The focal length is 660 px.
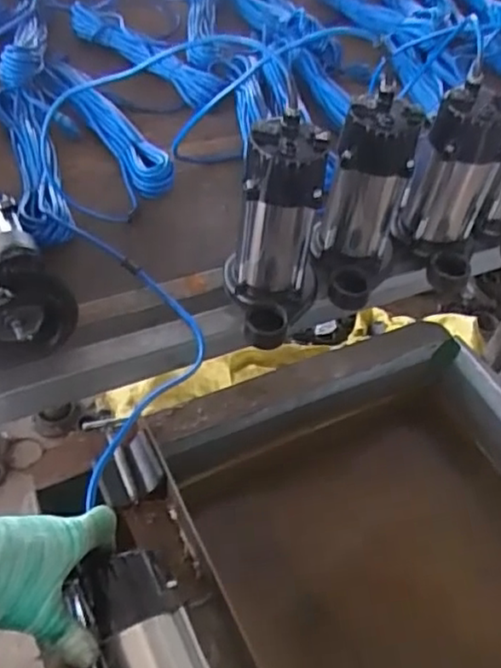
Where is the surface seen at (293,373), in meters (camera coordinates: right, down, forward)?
(0.051, 0.047, 0.782)

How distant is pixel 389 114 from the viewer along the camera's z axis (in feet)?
2.424

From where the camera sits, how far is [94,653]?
19.04 inches

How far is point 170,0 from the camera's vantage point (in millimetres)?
1304

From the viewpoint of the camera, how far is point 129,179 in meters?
0.945

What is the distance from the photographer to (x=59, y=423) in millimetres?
1556

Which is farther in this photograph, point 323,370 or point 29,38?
point 29,38

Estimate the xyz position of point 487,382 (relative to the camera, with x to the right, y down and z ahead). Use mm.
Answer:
(298, 60, 819)

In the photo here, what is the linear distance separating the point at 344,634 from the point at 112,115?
0.778 metres

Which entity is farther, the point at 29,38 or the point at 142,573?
the point at 29,38

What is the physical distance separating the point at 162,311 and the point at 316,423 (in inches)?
9.74

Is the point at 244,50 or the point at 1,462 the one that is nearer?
the point at 244,50

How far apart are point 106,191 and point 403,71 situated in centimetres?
54.6

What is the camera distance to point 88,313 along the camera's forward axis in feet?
2.692

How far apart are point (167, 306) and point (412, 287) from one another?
1.123 ft

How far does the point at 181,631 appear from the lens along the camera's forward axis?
1.686 ft

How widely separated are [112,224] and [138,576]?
51.3 centimetres

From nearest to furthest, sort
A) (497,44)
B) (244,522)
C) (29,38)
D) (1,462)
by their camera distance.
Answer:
(244,522)
(29,38)
(497,44)
(1,462)

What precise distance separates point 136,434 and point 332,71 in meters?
0.865

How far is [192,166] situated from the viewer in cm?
101.3

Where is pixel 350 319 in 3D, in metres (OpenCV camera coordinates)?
(0.254, -0.036, 1.658)

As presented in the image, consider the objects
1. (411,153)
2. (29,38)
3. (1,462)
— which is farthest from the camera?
(1,462)

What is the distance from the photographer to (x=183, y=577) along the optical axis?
61.6cm
